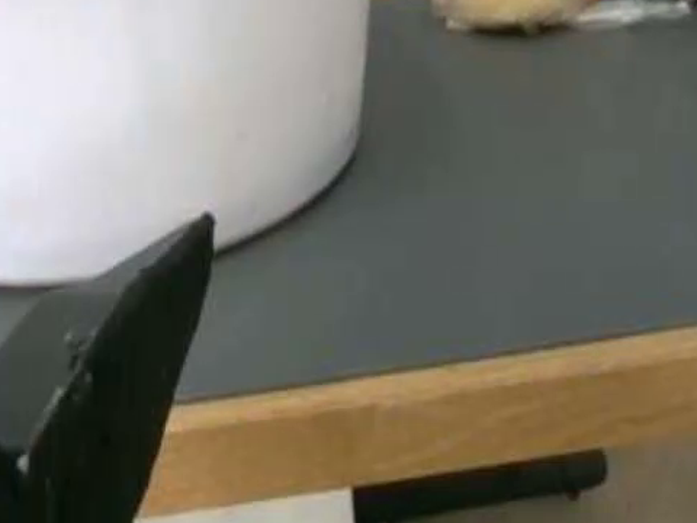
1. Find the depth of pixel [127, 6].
roughly 195 mm
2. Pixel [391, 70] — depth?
roughly 390 mm
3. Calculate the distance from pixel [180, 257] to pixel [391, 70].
roughly 289 mm
